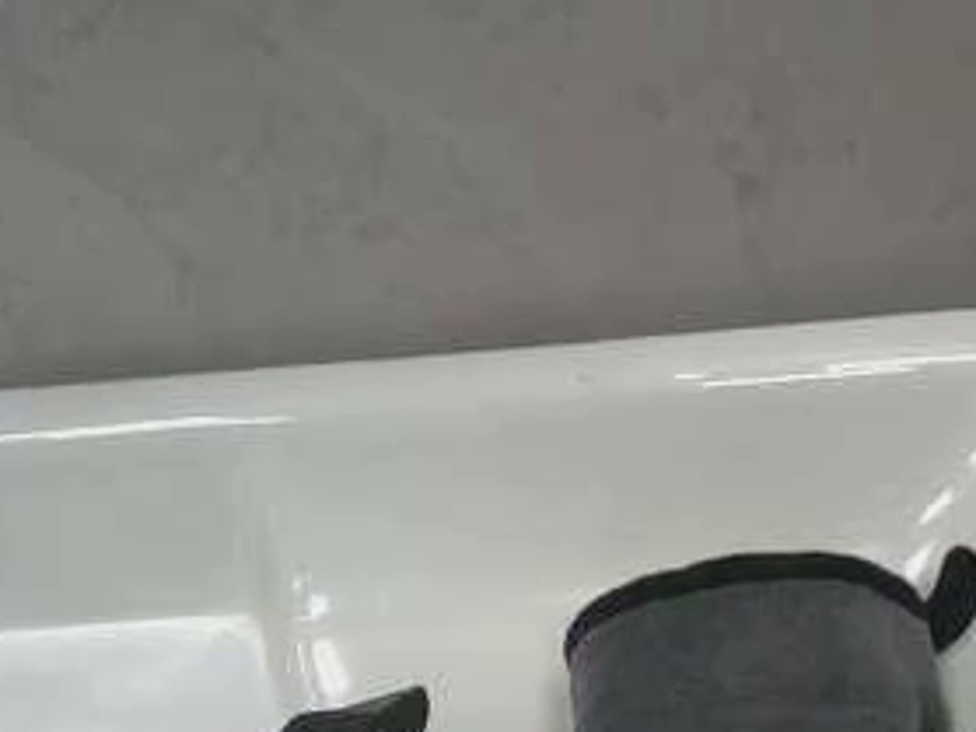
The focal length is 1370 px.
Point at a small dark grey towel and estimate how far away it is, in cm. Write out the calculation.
Location: (753, 691)
Edge pixels: (576, 699), (943, 693)
Size in pixels = √((943 − 576)² + (699 − 693)²) = 367 px
True size ≈ 8.5 cm
Depth = focal length × true size ÷ size in pixels = 1370 × 8.5 ÷ 367 = 31.7 cm
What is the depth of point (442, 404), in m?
0.373
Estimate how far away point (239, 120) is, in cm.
34.1
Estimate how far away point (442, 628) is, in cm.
37.5
